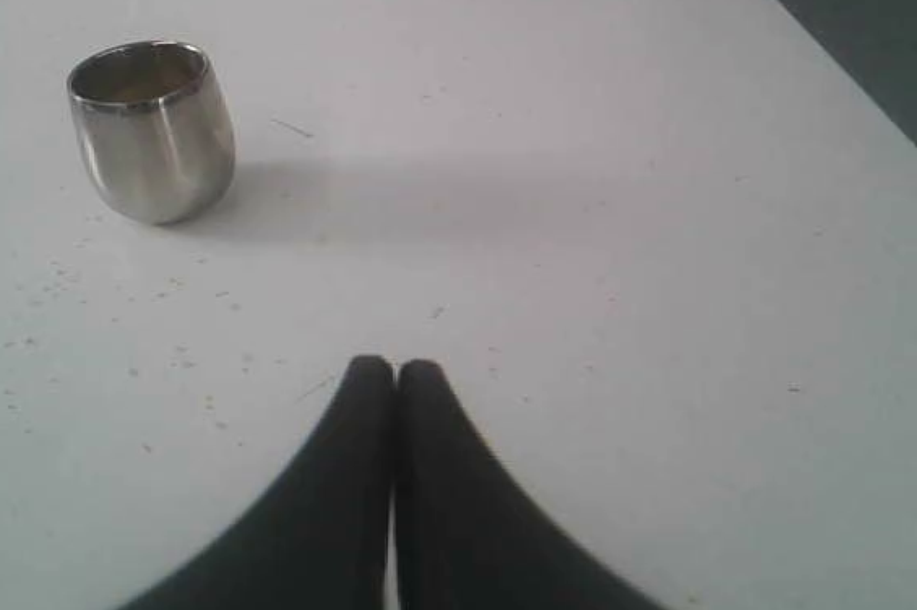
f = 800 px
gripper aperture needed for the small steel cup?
Roughly 7.1 cm
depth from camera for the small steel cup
Roughly 37.0 cm
